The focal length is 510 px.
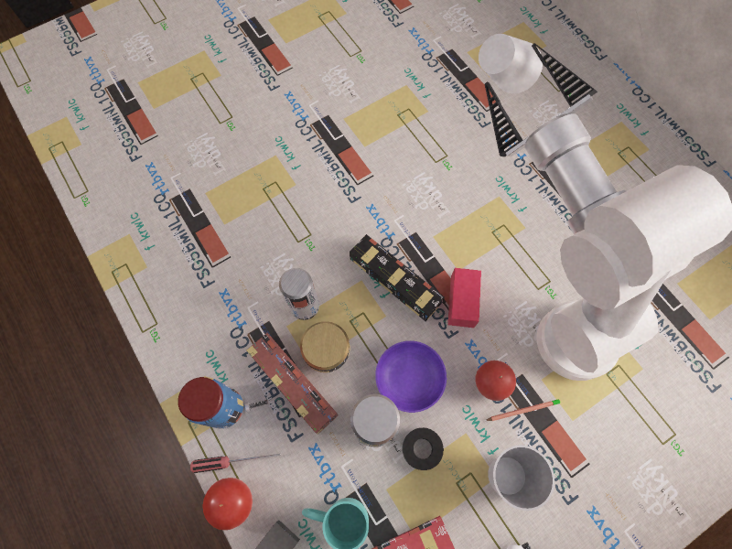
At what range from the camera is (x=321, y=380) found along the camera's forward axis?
0.892 m

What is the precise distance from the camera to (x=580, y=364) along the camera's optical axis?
806 mm

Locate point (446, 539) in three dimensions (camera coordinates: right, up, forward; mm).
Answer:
(124, -411, 795)

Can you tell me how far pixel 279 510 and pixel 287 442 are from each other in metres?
0.104

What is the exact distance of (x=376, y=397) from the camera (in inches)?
30.47

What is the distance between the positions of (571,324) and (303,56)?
2.640ft

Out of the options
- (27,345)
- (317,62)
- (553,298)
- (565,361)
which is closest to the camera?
(565,361)

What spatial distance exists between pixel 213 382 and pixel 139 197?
1.524ft

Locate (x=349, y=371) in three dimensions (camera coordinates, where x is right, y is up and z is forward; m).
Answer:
(-0.028, -0.169, 0.897)

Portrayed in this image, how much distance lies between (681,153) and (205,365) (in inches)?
40.31

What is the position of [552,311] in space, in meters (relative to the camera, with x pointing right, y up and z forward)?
(0.327, -0.065, 0.899)

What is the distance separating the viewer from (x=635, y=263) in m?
0.574

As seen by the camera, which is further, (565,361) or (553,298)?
(553,298)

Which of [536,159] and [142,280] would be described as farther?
[142,280]

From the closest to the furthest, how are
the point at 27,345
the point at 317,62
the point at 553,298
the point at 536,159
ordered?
the point at 536,159 → the point at 553,298 → the point at 317,62 → the point at 27,345

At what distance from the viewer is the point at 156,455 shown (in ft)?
4.765

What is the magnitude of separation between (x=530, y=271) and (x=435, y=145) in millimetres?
323

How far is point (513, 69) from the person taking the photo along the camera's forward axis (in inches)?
26.90

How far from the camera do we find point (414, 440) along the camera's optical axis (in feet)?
2.753

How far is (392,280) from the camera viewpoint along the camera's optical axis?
3.000 ft

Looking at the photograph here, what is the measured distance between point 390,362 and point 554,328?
27.8cm

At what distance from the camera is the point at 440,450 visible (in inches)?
32.82

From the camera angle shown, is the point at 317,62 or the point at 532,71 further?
the point at 317,62
